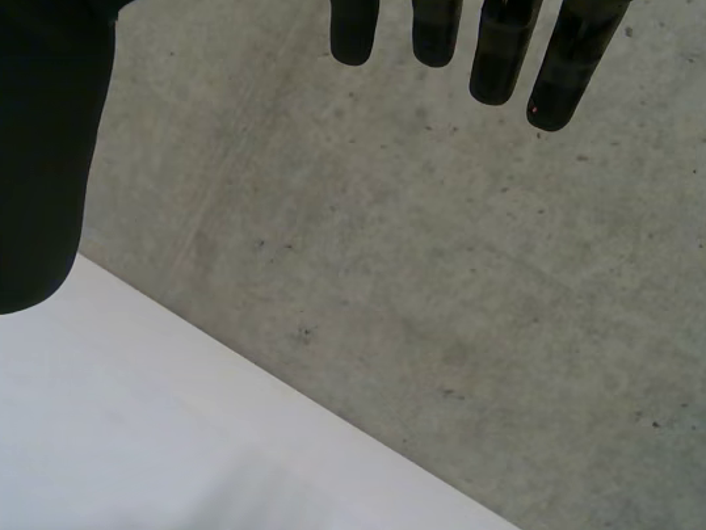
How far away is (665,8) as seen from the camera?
1.918 feet

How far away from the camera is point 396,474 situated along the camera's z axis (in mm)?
660

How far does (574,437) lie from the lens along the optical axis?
2.196 feet

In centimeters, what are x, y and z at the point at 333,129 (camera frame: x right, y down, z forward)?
(-2.5, -17.6, 66.3)

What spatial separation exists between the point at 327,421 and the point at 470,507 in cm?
21.3

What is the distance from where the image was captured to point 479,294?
664 mm

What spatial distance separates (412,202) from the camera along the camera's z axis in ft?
2.169

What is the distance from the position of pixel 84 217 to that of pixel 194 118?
224 mm

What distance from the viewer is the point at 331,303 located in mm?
696

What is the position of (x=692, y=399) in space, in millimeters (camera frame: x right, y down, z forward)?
(408, 162, 640)

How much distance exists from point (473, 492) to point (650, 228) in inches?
15.85

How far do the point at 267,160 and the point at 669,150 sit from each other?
48.9 cm

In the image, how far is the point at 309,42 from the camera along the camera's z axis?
65.3 centimetres

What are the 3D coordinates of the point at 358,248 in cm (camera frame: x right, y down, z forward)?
(0.7, -2.2, 68.0)

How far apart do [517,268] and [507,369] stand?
0.131 m

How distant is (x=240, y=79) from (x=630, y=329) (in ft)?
1.922

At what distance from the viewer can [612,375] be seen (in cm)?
65.1

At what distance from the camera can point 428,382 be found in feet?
2.264
